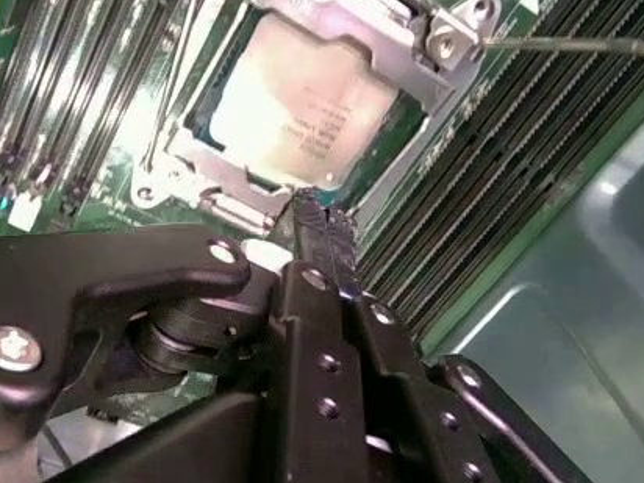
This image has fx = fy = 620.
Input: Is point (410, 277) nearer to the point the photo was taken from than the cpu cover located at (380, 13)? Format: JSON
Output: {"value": false}
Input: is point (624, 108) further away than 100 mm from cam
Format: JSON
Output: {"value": true}
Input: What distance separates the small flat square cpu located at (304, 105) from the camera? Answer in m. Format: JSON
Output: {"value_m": 0.174}
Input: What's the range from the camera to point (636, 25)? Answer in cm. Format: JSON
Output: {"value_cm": 17.9}
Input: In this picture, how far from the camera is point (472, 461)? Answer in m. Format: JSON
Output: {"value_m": 0.087}
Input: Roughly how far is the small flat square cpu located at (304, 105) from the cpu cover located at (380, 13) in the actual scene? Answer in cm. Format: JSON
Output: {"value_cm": 3.1}
